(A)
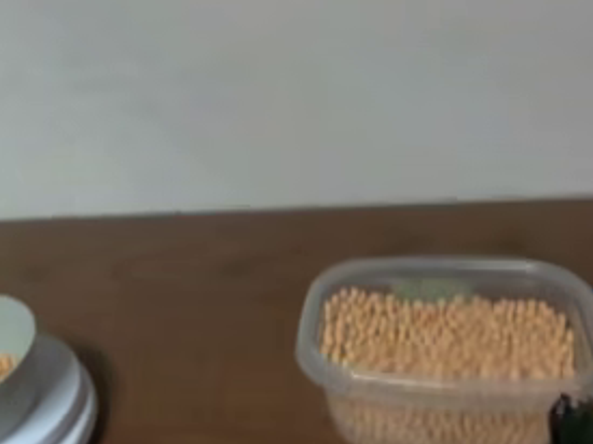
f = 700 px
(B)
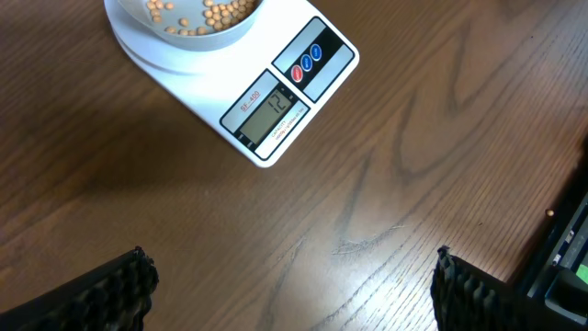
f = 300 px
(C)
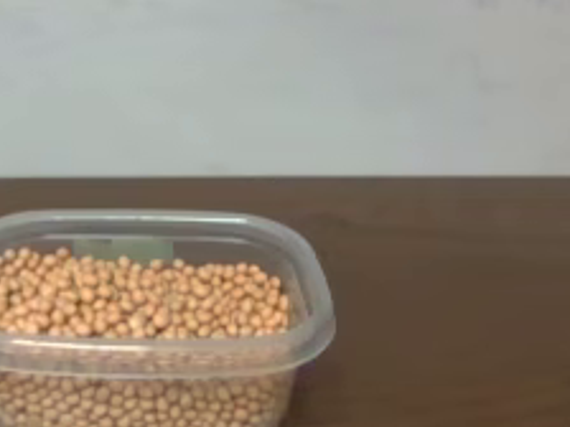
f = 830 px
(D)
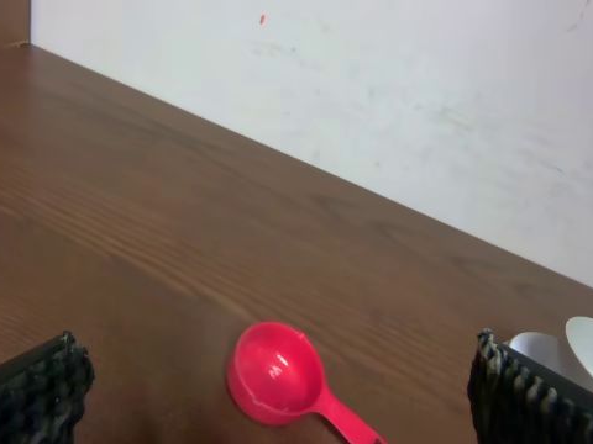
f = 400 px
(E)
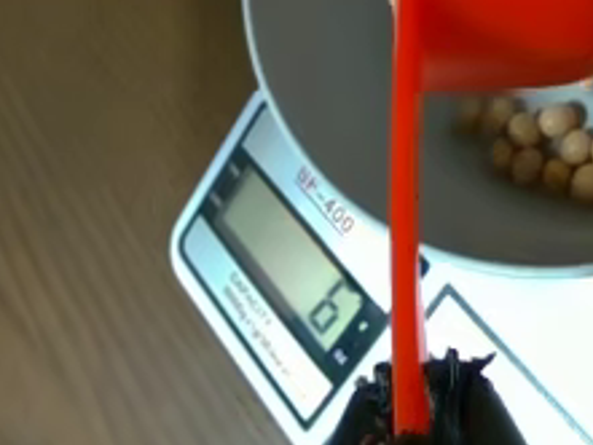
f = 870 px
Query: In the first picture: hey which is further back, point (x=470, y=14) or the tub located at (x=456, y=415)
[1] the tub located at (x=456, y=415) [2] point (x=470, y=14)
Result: [2]
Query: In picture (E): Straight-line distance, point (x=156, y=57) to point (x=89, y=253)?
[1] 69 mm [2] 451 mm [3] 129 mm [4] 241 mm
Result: [1]
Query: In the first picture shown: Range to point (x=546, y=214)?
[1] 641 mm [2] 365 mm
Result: [1]
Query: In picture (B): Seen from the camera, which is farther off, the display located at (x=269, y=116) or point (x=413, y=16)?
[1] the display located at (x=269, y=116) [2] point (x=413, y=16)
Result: [2]
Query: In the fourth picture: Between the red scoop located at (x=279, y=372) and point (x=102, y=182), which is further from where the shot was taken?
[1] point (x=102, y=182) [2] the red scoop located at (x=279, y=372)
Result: [1]
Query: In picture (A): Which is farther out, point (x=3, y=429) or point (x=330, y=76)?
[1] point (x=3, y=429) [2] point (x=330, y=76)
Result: [2]
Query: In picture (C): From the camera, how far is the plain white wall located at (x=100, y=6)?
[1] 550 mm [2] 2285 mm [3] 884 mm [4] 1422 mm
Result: [1]
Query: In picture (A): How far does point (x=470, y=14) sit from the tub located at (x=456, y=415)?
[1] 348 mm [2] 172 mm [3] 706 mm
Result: [1]
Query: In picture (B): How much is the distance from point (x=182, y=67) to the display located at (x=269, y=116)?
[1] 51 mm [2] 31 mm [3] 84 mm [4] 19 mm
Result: [3]
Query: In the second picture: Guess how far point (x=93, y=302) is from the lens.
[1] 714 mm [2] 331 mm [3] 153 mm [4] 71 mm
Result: [4]
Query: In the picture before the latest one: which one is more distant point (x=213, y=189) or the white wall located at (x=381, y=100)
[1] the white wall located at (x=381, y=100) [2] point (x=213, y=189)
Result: [1]
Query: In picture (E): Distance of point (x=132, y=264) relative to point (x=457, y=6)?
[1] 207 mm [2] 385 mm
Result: [1]
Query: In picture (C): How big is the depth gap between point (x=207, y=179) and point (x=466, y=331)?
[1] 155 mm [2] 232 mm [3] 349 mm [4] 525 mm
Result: [1]
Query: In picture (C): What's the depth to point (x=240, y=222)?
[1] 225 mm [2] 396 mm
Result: [2]
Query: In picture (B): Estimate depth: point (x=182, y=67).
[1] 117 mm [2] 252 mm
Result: [2]
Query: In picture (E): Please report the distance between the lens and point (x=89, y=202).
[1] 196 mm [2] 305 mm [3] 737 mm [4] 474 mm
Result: [2]
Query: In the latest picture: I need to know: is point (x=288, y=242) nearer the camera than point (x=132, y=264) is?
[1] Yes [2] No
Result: [1]
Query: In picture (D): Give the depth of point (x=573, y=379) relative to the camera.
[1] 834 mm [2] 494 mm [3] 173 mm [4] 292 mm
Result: [4]
